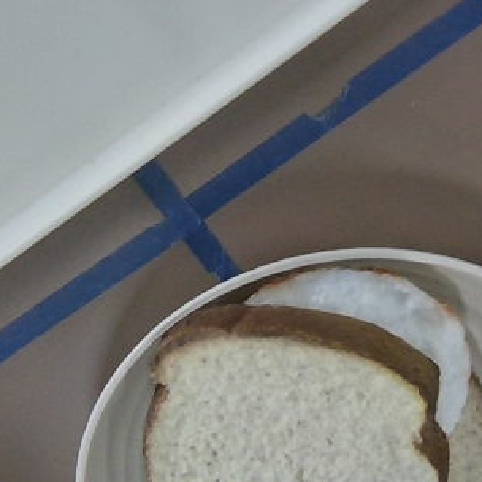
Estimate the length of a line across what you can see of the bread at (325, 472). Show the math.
Actual size: about 9.8 cm
Edges: (146, 463), (444, 479)
Apparent size = sqrt((444 - 146)^2 + (479 - 463)^2) = 298 px
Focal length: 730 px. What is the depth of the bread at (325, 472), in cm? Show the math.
Depth = focal length * actual size / apparent size = 730 * 9.8 / 298 = 24.0 cm
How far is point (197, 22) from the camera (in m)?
0.23
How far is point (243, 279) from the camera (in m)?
0.23
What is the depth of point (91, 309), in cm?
26.3
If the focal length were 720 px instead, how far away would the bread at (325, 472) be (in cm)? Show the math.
Depth = focal length * actual size / apparent size = 720 * 9.8 / 298 = 23.7 cm
